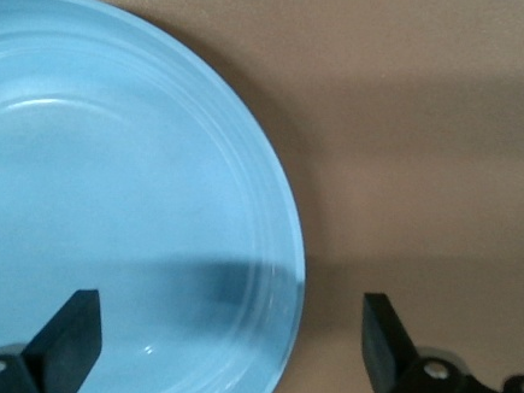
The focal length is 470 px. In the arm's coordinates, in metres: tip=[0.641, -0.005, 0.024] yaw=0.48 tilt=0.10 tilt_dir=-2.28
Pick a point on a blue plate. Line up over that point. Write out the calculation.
Blue plate: at (64, 152)
Where the gripper would land: (243, 280)
Error right in the picture ≈ -0.070 m
Error up in the picture ≈ 0.050 m
Picture right, in the arm's axes = (cos(yaw), sin(yaw)) = (cos(0.48), sin(0.48)) = (0.887, 0.462)
Picture up, in the arm's axes = (-sin(yaw), cos(yaw)) = (-0.462, 0.887)
Move = error right × picture right + error up × picture up = -0.070 × (0.887, 0.462) + 0.050 × (-0.462, 0.887) = (-0.085, 0.012) m
Goal = tip + move = (0.641, -0.005) + (-0.085, 0.012) = (0.556, 0.007) m
Length of the move = √((-0.085)² + 0.012²) = 0.086 m
Lined up to begin with (within 0.02 m)? 0.086 ≥ 0.02, so no
